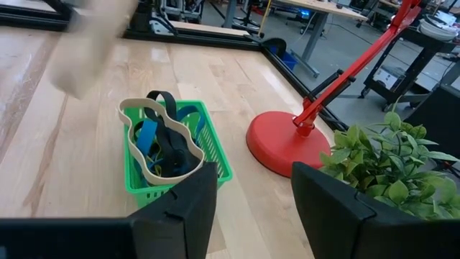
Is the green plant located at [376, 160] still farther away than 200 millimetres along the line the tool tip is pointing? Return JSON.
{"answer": false}
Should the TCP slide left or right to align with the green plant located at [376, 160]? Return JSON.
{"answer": "right"}
